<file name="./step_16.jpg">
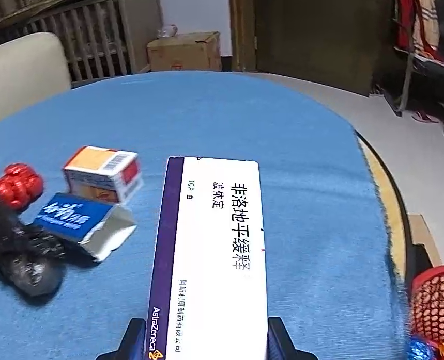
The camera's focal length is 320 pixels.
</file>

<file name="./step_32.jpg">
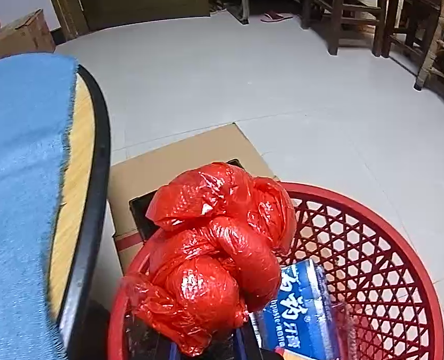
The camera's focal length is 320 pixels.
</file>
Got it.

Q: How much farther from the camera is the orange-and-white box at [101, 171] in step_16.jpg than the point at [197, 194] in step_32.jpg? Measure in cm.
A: 21.0
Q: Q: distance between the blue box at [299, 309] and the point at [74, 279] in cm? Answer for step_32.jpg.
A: 17.7
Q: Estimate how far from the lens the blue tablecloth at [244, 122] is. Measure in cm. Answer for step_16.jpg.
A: 48.5
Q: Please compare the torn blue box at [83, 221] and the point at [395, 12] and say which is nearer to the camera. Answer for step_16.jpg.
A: torn blue box at [83, 221]
